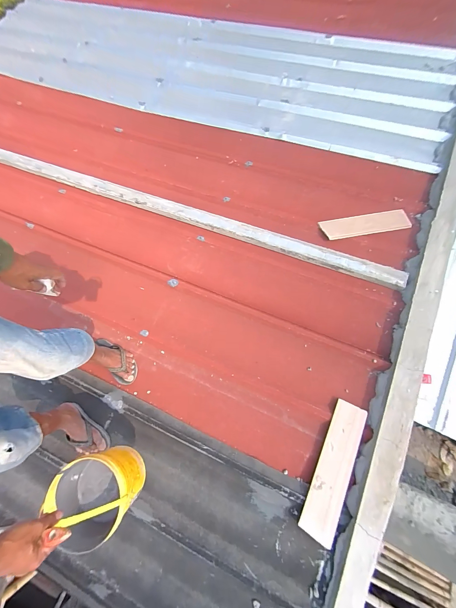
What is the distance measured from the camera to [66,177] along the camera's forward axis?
140.8cm

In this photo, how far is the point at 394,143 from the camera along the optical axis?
1.439 metres

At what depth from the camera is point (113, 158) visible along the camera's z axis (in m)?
1.468

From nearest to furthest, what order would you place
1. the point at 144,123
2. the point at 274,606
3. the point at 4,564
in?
1. the point at 4,564
2. the point at 274,606
3. the point at 144,123

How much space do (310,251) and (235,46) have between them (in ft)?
5.761

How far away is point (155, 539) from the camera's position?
826 millimetres

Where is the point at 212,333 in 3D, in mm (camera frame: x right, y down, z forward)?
(-67, 125, 1088)

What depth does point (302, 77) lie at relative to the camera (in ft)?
5.856

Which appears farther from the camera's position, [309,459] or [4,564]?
[309,459]

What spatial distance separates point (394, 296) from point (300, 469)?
0.771 metres

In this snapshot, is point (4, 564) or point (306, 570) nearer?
point (4, 564)

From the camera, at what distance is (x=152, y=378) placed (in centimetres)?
103.6

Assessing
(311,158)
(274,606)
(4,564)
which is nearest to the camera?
(4,564)

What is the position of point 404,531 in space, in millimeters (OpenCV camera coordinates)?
(904, 1169, 1315)

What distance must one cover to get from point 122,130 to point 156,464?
5.829ft

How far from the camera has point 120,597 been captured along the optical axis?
2.576ft

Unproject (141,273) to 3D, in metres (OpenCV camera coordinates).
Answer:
(-0.408, -0.145, 1.203)

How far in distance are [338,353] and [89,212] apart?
138.1 centimetres

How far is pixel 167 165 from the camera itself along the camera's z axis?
1.441 m

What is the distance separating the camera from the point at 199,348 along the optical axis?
3.529ft

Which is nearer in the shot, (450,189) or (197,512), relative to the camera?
(197,512)

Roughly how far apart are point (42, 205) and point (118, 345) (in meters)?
0.948

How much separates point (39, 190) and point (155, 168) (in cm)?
64.6
